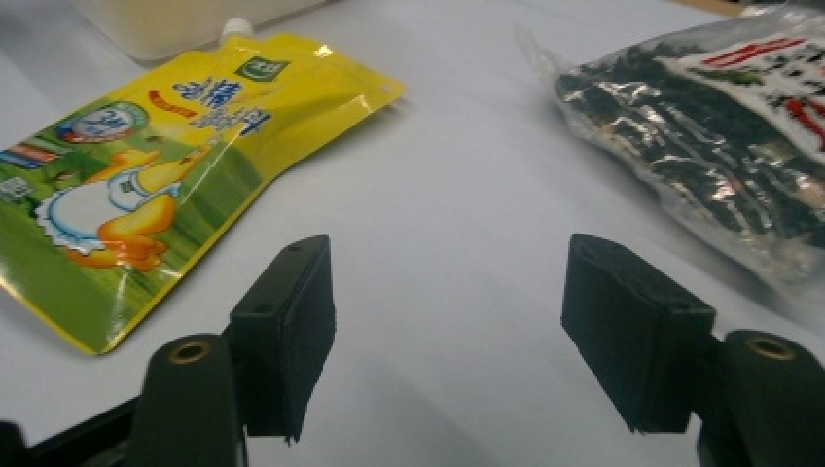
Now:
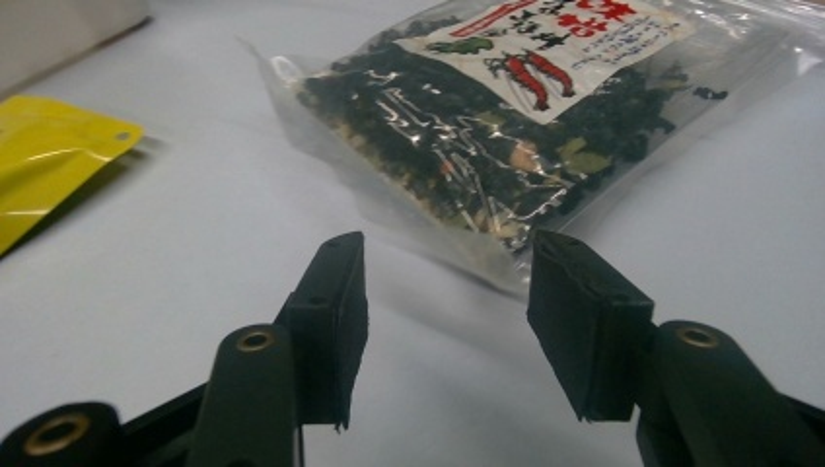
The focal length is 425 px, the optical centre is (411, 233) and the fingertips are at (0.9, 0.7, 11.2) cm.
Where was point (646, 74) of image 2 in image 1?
out of view
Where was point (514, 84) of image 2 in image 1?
[795, 124]
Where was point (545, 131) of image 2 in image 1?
out of view
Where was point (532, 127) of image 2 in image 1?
[820, 167]
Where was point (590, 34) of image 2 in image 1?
out of view
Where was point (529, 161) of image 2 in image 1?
[817, 197]
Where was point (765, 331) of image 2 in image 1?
out of view
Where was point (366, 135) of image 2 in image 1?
[633, 139]
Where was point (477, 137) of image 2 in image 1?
[764, 165]
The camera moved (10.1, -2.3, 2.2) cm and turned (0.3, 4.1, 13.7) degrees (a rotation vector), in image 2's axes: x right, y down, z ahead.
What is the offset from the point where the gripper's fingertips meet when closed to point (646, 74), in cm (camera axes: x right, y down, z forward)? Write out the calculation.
Same point in image 1: out of view, so can't triangulate
Estimated depth ≈ 18.4 cm
Right of the camera = (x - centre x) · depth / focal length = (646 - 411) · 18.4 / 425 = 10.2 cm
Down from the camera = (y - centre y) · depth / focal length = (74 - 233) · 18.4 / 425 = -6.9 cm
Offset = (right, down, depth) - fingertips = (10.2, -6.9, 18.4) - (0.9, 0.7, 11.2) = (9.3, -7.6, 7.2) cm
Would closing now pinch that exact spot? no
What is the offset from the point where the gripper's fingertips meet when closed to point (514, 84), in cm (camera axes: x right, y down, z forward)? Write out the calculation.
Same point in image 1: (795, 124)
Lens distortion: small
With the camera's turn undone = (795, 124) rotated by (-0.3, -4.1, -13.7) degrees = (709, 53)
Shift in x = 709 - 514 = 195 px
Pixels from centre = 709 - 411 = 298 px
Depth = (focal length · move right - pixels from centre · move ahead) / shift = (425 · 10.1 - 298 · 2.2) / 195 = (4292.5 - 655.6) / 195 = 3636.9 / 195 = 18.7 cm
Right of the camera = (x - centre x) · depth / focal length = (514 - 411) · 18.7 / 425 = 4.5 cm
Down from the camera = (y - centre y) · depth / focal length = (84 - 233) · 18.7 / 425 = -6.6 cm
Offset = (right, down, depth) - fingertips = (4.5, -6.6, 18.7) - (0.9, 0.7, 11.2) = (3.6, -7.3, 7.5) cm
Would closing now pinch that exact spot? no
